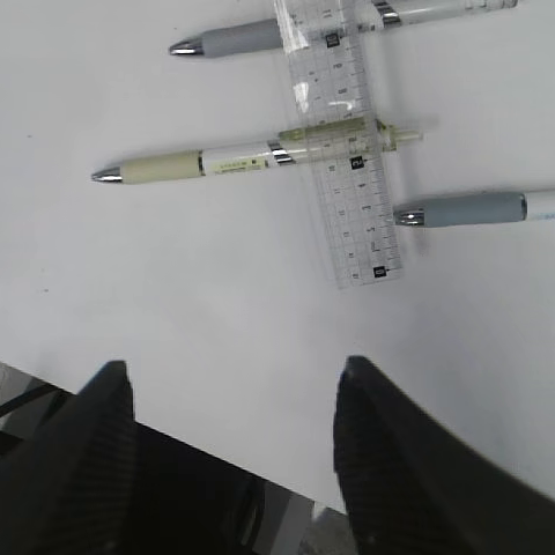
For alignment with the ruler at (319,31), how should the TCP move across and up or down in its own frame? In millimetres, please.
It's 39 mm right and 60 mm up in the gripper's frame.

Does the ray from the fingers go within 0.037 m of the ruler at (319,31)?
No

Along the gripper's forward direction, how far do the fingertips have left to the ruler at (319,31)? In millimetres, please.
The ruler at (319,31): 148 mm.

